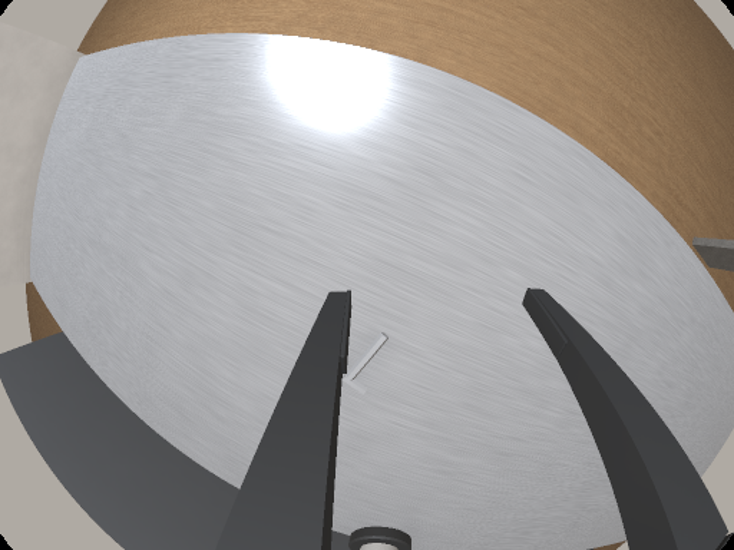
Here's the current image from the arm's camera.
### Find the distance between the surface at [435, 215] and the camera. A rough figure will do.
It's 21 cm away.

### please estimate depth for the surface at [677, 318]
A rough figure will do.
Around 19 cm.

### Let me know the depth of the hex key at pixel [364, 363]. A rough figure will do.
It's 23 cm away.

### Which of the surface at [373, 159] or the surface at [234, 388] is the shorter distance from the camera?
The surface at [373, 159] sits closer.

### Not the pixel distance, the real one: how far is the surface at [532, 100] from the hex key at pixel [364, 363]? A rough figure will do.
Approximately 135 cm.

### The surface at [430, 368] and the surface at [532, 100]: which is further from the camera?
The surface at [532, 100] is further away.

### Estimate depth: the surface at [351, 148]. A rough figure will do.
21 cm.

